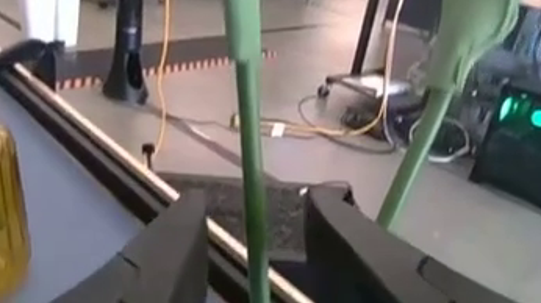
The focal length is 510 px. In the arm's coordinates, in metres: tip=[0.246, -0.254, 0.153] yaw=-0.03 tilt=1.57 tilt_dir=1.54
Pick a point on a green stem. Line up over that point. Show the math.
Green stem: at (250, 125)
Going straight down, the gripper lands at: (259, 214)
Gap right in the picture ≈ -0.004 m
Gap up in the picture ≈ 0.004 m
Picture right, in the arm's axes = (cos(yaw), sin(yaw)) = (cos(-0.03), sin(-0.03)) = (1.000, -0.030)
Picture up, in the arm's axes = (-sin(yaw), cos(yaw)) = (0.030, 1.000)
Move = gap right × picture right + gap up × picture up = -0.004 × (1.000, -0.030) + 0.004 × (0.030, 1.000) = (-0.004, 0.004) m
New position = tip + move = (0.246, -0.254) + (-0.004, 0.004) = (0.242, -0.250) m
Distance to move = √((-0.004)² + 0.004²) = 0.006 m
Lined up to begin with (within 0.02 m)? 0.006 < 0.02, so yes
